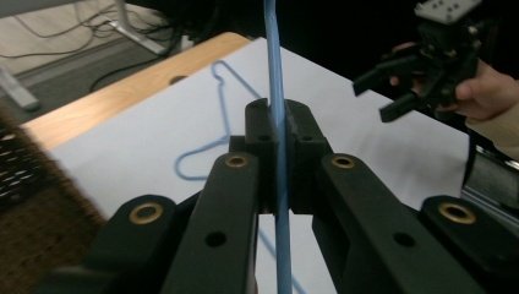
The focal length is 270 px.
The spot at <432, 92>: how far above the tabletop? Approx. 15.5 cm
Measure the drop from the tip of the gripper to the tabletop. Approx. 23.3 cm
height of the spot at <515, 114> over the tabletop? Approx. 14.0 cm
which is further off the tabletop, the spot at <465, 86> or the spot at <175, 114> The spot at <465, 86>
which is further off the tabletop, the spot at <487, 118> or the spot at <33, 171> The spot at <487, 118>
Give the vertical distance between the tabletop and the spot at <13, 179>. Approx. 2.7 cm
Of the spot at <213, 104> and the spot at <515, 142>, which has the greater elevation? The spot at <515, 142>
